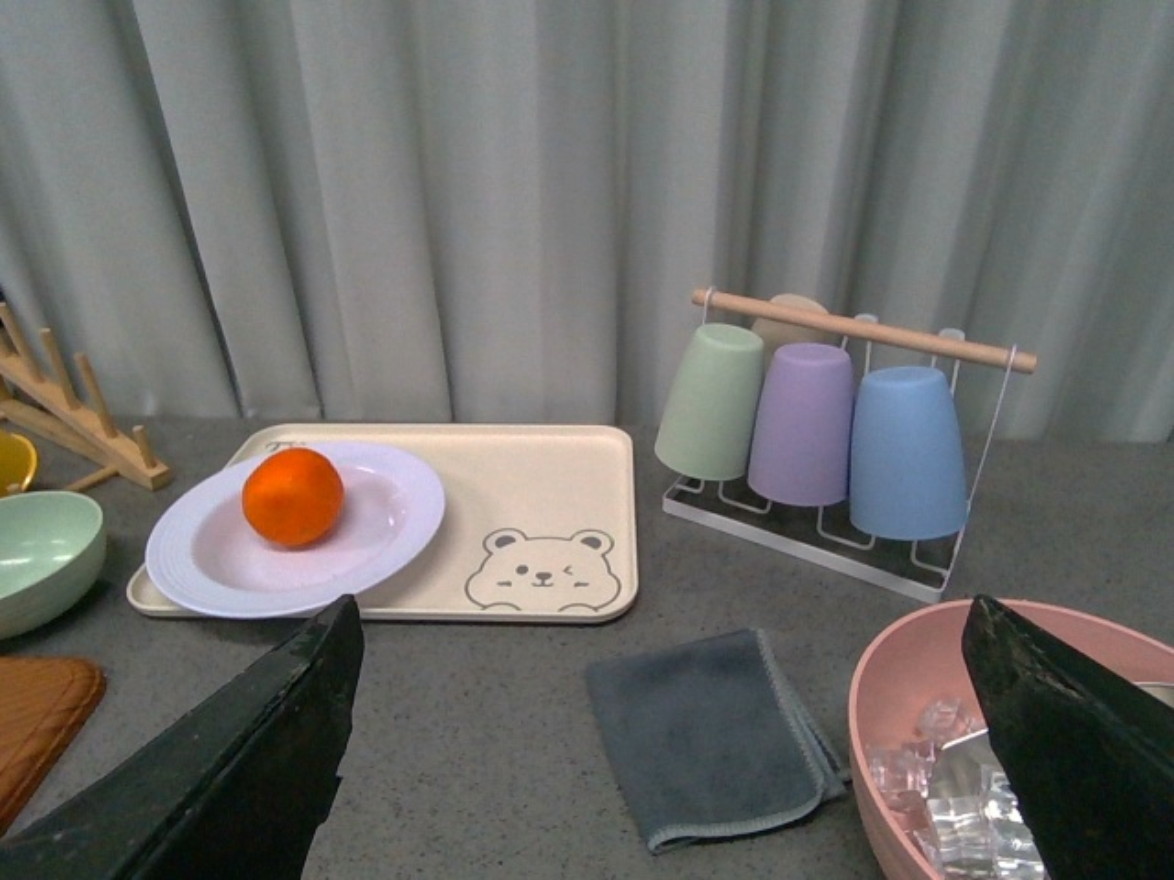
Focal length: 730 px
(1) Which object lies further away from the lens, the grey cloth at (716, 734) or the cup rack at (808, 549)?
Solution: The cup rack
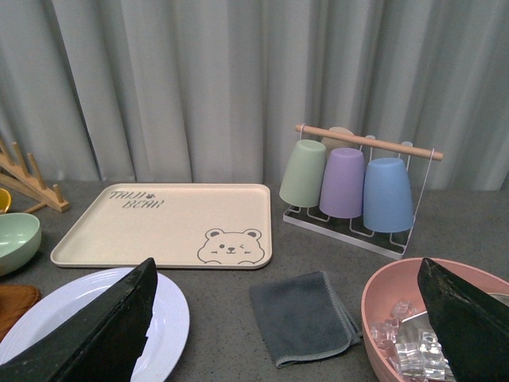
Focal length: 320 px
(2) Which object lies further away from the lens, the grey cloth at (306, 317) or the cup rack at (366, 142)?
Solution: The cup rack
